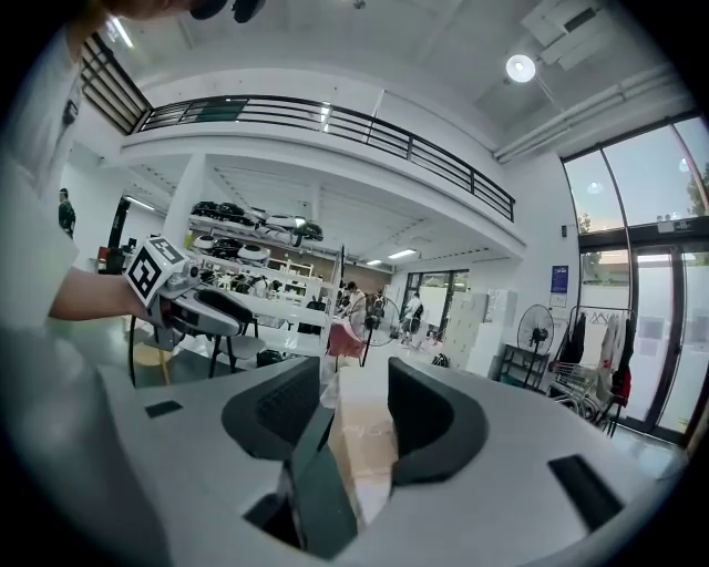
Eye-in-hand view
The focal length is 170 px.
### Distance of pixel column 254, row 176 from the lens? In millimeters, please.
2207 mm

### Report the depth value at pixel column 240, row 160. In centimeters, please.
149.3 cm

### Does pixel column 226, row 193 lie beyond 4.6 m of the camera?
No

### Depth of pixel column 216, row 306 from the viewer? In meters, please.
0.235 m

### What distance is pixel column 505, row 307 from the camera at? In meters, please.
2.336 m

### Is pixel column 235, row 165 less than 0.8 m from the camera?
No

